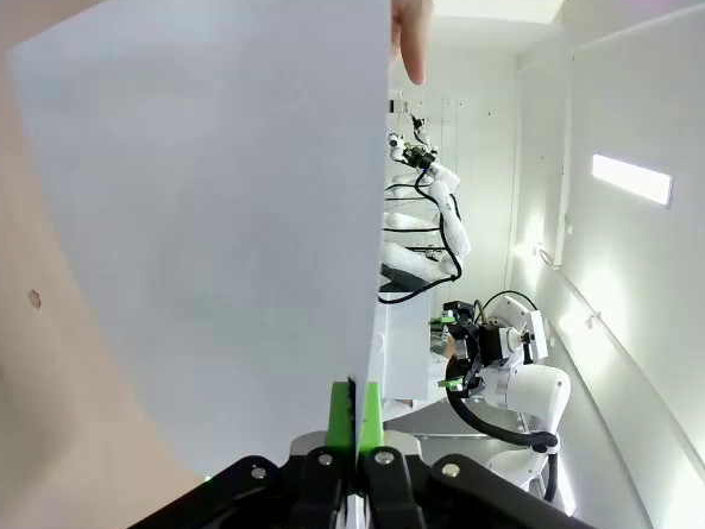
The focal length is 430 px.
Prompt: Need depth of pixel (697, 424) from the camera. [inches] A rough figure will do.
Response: ~65 in

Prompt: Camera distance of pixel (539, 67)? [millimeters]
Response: ~3978 mm

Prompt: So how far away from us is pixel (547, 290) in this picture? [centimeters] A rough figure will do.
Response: ~396 cm

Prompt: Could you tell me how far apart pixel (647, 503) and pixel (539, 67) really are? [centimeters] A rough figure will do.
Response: ~414 cm

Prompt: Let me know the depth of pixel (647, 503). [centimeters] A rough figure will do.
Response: ~190 cm

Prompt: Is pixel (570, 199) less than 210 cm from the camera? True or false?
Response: false

